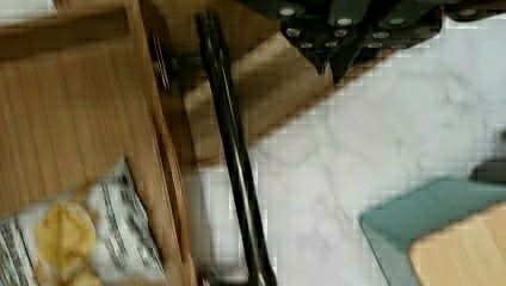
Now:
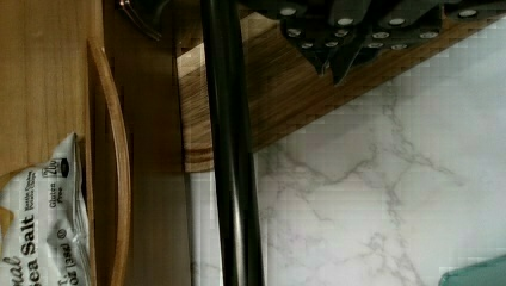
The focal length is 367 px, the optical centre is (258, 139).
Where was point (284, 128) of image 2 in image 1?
[259, 136]
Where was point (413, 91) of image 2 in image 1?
[337, 106]
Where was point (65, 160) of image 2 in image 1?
[123, 174]
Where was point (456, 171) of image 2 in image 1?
[364, 153]
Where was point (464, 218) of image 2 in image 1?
[371, 181]
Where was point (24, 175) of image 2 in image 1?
[100, 188]
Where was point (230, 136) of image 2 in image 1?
[237, 153]
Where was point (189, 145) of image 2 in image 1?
[199, 156]
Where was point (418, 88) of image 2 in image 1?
[339, 105]
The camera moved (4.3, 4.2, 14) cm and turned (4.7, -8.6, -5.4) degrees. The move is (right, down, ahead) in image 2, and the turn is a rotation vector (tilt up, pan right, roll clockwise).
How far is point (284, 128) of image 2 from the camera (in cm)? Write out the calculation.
Same point in image 1: (259, 136)
Lens distortion: small
Corrected for the turn = (259, 136) rotated by (-4.7, 8.6, 5.4) degrees = (313, 169)
Parallax in y = 169 − 128 = 41 px
Pixels from centre = 169 − 139 = 30 px
Depth = (focal length × move down − pixels from centre × move ahead) ÷ parallax = (367 × 4.2 − 30 × 14) ÷ 41 = (1541.4 − 420) ÷ 41 = 1121.4 ÷ 41 = 27.4 cm
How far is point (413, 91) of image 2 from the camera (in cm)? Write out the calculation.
Same point in image 1: (337, 106)
Lens distortion: small
Corrected for the turn = (337, 106) rotated by (-4.7, 8.6, 5.4) degrees = (398, 146)
Parallax in y = 146 − 91 = 55 px
Pixels from centre = 146 − 139 = 7 px
Depth = (focal length × move down − pixels from centre × move ahead) ÷ parallax = (367 × 4.2 − 7 × 14) ÷ 55 = (1541.4 − 98) ÷ 55 = 1443.4 ÷ 55 = 26.2 cm
